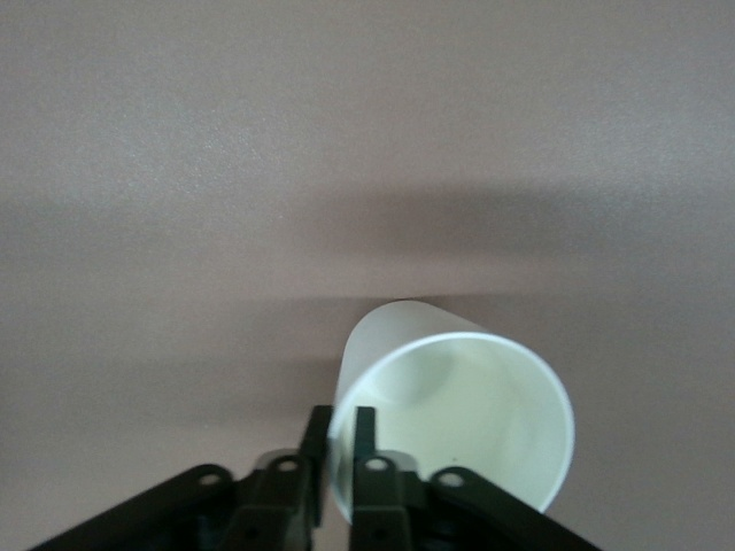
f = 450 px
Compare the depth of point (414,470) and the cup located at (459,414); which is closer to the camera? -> Point (414,470).
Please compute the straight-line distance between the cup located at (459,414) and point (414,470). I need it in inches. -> 3.1 inches.
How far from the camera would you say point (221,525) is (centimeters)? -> 10.7 centimeters.
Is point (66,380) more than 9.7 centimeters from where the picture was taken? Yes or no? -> Yes.
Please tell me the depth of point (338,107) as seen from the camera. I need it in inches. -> 7.6 inches.
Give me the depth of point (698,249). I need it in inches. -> 8.3 inches.
